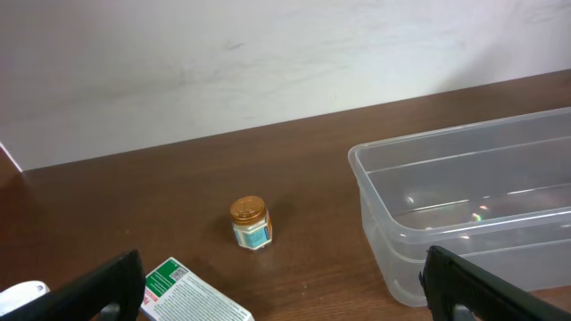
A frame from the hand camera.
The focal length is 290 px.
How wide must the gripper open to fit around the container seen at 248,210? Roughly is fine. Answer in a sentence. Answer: That'd be about 0.04m.
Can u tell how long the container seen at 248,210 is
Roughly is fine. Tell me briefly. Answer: Around 0.06m, longest side.
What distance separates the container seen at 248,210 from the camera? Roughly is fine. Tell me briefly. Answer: About 0.31m.
